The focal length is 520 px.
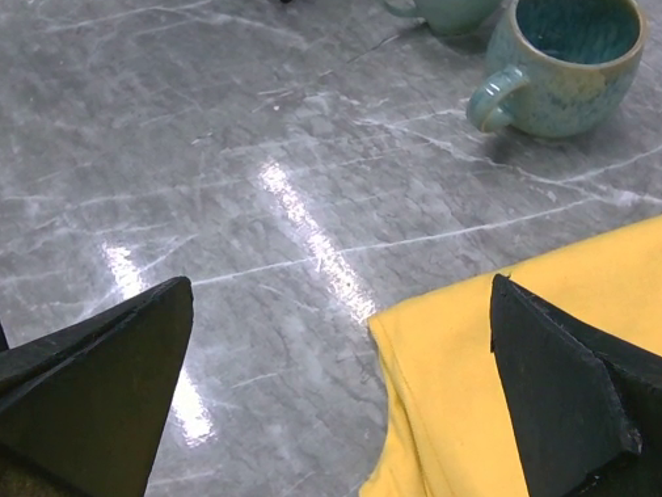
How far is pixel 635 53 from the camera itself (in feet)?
1.05

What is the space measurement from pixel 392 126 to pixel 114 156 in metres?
0.23

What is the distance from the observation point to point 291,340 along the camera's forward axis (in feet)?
1.16

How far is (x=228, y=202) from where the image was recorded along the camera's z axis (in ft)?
1.30

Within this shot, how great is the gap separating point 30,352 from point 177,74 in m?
0.41

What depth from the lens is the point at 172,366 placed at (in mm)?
137

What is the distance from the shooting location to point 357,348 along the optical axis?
0.35m

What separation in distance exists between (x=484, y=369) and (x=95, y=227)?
300 mm

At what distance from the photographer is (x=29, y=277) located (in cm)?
38.8

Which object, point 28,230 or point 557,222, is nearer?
point 557,222

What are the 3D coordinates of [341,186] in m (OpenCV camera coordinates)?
(0.008, -0.048, 0.395)

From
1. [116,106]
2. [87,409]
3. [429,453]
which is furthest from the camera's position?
[116,106]

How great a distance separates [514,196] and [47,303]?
1.148 ft

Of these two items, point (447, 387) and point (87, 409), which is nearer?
point (87, 409)

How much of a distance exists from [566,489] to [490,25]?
0.44 meters

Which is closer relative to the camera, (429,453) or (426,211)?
(429,453)

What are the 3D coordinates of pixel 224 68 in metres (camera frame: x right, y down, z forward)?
(-0.093, -0.158, 0.450)

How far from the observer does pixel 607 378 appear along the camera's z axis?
0.08m

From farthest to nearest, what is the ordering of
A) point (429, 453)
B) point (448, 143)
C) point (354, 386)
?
point (448, 143), point (354, 386), point (429, 453)

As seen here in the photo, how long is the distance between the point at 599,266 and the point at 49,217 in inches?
15.77

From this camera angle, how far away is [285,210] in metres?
0.39

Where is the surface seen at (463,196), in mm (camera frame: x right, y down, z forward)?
(100, -40, 384)

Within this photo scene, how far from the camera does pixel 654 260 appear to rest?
0.32 m
